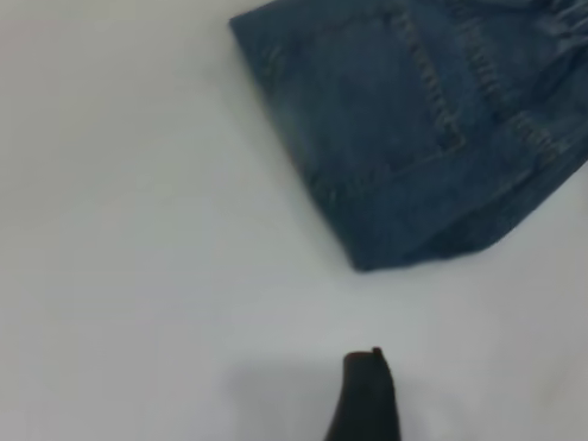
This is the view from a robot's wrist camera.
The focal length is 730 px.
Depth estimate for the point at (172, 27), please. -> 53.3cm
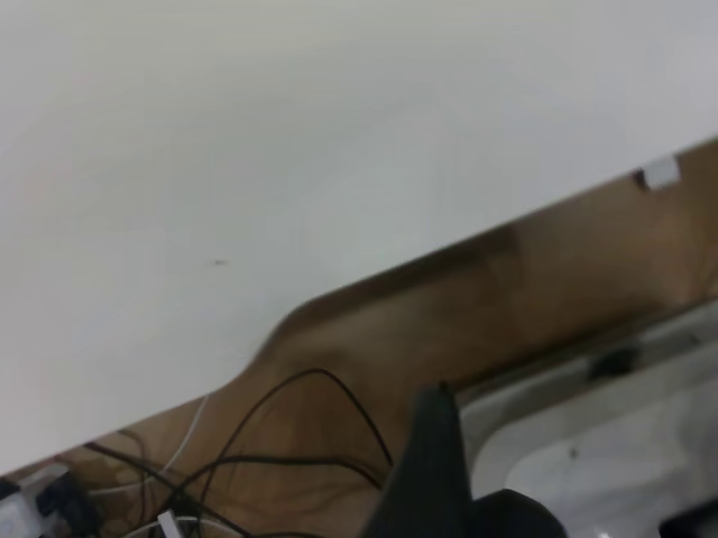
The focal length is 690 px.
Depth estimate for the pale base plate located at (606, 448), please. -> 38.3cm
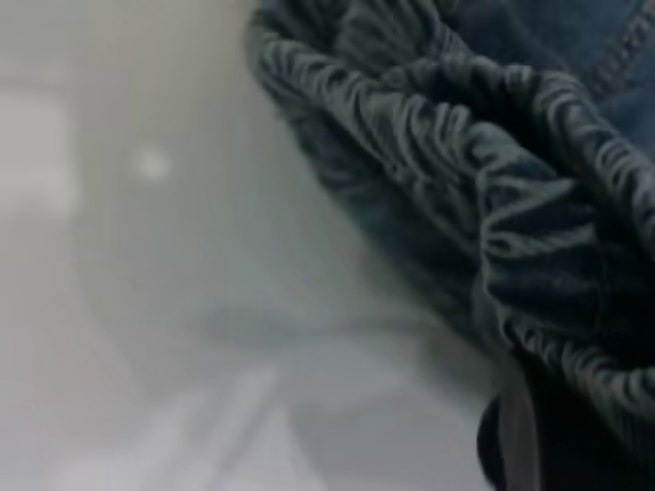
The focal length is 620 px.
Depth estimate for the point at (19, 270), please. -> 15.8cm
